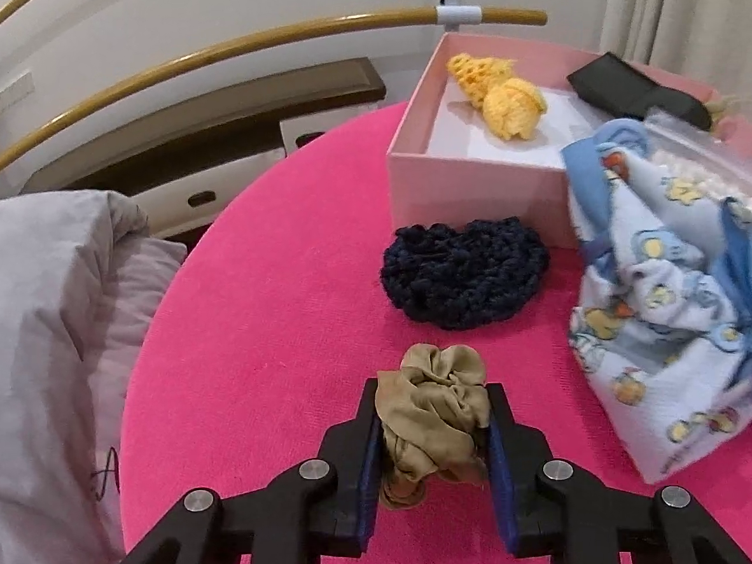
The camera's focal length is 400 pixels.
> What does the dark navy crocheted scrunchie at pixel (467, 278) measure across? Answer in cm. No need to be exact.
about 4 cm
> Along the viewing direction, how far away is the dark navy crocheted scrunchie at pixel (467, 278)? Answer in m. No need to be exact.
about 0.16 m
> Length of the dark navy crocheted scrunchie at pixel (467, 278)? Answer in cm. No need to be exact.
about 7 cm
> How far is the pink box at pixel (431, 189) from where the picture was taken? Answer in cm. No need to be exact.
about 18 cm
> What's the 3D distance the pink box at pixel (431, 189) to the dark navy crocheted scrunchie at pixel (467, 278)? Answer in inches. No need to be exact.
about 2 in
